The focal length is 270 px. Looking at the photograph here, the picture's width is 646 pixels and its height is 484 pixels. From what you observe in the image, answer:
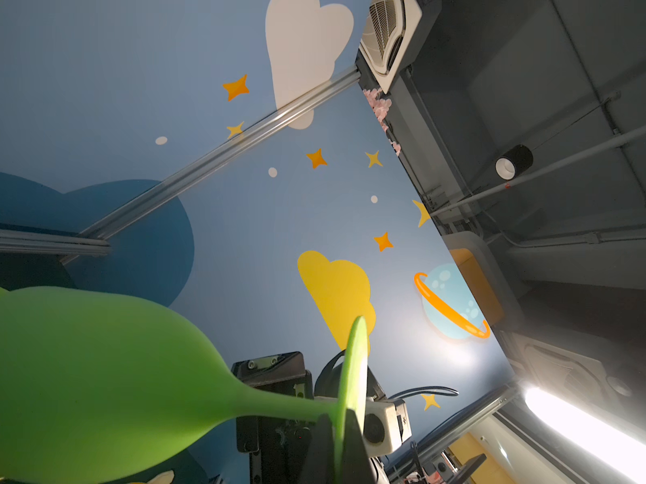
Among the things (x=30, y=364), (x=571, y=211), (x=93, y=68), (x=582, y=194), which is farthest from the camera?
(x=571, y=211)

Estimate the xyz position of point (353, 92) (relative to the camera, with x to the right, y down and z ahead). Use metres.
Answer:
(0.093, -0.404, 0.838)

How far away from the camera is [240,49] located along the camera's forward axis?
53.1 cm

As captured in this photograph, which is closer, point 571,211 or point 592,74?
point 592,74

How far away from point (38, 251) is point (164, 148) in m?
0.328

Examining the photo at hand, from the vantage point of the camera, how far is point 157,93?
51.5 centimetres

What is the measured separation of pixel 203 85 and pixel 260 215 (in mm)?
328

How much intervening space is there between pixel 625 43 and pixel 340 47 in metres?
2.273

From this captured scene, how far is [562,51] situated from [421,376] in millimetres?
2594

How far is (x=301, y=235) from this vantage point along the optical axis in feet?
2.656

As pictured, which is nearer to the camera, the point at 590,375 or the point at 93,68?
the point at 93,68

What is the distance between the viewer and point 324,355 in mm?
796

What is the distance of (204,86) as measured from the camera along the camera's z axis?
1.848ft

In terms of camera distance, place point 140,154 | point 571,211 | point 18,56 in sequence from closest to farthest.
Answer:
point 18,56 → point 140,154 → point 571,211

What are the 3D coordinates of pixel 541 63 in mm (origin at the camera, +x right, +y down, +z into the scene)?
(1754, -1324, 2253)

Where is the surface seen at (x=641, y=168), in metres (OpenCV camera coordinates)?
(2.207, -0.475, 1.855)

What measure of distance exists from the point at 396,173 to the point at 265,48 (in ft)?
1.497

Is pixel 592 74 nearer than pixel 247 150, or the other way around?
pixel 247 150

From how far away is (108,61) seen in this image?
1.384 feet

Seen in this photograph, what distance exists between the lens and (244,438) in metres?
0.222

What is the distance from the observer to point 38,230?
2.133 feet

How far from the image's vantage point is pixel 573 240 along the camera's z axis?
2.112 metres

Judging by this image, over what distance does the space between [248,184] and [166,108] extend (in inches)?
10.99
